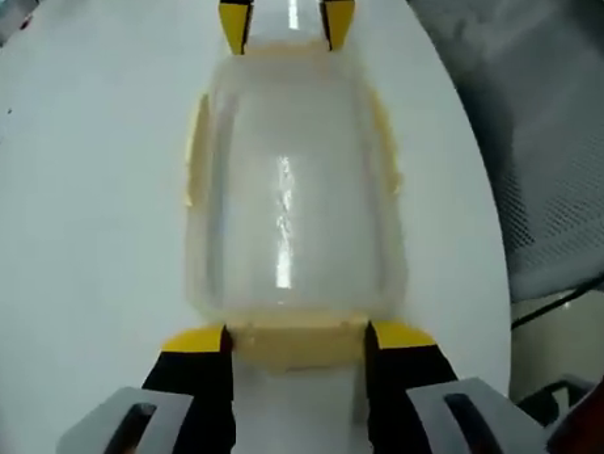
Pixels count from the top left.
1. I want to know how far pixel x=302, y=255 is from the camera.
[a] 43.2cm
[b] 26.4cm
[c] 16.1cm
[c] 16.1cm
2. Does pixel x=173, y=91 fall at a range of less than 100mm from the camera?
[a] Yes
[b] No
[b] No
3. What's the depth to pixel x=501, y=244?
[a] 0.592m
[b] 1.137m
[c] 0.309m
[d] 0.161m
[d] 0.161m
